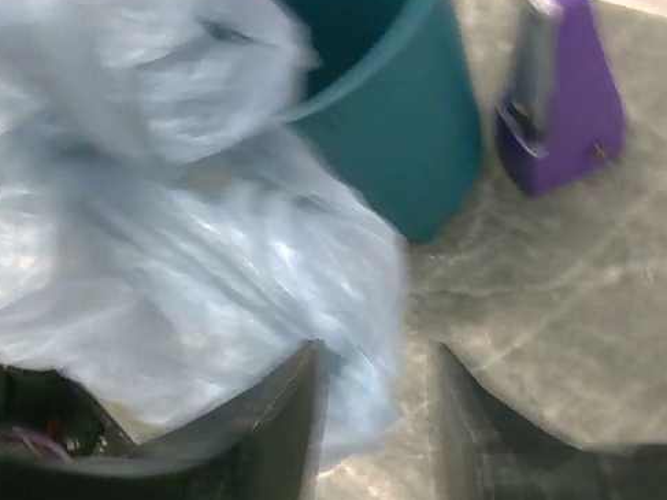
If this photo were rotated 180 degrees, which side would the purple block at (563, 111) be on, left or right?
(A) right (B) left
B
Seen from the wrist camera, if the gripper carried a box over to the purple block at (563, 111), which way would the gripper move, right or left?
(A) left (B) right
B
